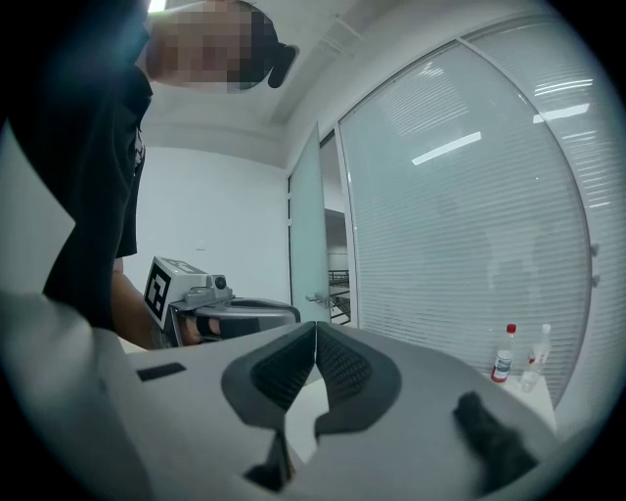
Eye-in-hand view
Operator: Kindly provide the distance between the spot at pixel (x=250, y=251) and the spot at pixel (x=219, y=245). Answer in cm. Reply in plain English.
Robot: The distance of the spot at pixel (x=250, y=251) from the spot at pixel (x=219, y=245) is about 34.9 centimetres.
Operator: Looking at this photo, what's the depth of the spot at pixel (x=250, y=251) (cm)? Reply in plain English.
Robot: The distance between the lens and the spot at pixel (x=250, y=251) is 158.7 centimetres.
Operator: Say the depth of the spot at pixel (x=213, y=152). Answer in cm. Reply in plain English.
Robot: The z-distance from the camera to the spot at pixel (x=213, y=152) is 146.6 centimetres.
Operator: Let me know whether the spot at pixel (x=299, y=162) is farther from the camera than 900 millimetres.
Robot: yes
